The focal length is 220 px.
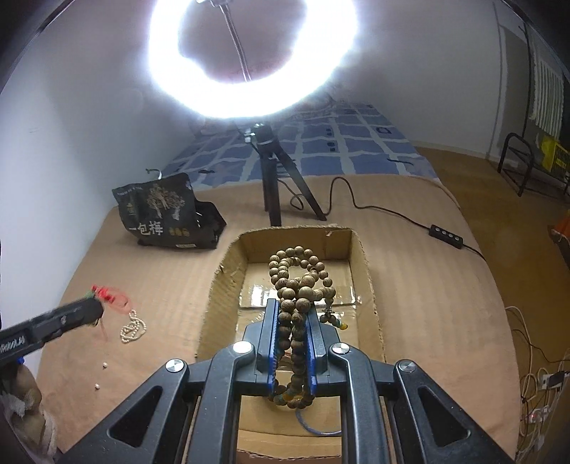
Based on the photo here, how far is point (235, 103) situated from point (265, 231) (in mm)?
178

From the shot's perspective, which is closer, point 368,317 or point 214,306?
point 368,317

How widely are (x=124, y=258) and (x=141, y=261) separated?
72mm

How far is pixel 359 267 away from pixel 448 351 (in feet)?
0.553

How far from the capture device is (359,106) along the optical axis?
1.091 metres

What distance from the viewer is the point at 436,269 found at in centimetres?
28.3

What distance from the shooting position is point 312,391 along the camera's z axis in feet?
0.215

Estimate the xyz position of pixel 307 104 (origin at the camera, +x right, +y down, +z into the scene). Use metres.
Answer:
(0.094, -0.669, 0.869)

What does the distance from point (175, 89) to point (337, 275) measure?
349 mm

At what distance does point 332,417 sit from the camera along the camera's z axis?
0.571 ft

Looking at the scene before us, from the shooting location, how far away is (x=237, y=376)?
0.067 meters

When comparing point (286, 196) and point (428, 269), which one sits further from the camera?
point (286, 196)

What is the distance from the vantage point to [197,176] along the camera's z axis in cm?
64.0

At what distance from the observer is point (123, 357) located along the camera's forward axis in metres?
0.247

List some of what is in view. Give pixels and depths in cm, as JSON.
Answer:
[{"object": "box", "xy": [364, 272], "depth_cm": 24.1}, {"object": "beads", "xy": [299, 285], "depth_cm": 12.3}]

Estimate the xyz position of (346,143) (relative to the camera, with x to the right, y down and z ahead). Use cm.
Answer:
(20.2, -35.1, 66.4)

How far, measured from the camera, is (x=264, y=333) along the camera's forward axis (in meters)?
0.090

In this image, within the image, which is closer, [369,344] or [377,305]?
[369,344]
